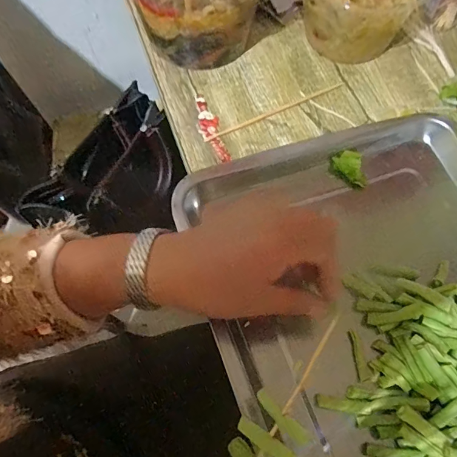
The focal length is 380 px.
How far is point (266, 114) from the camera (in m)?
0.39
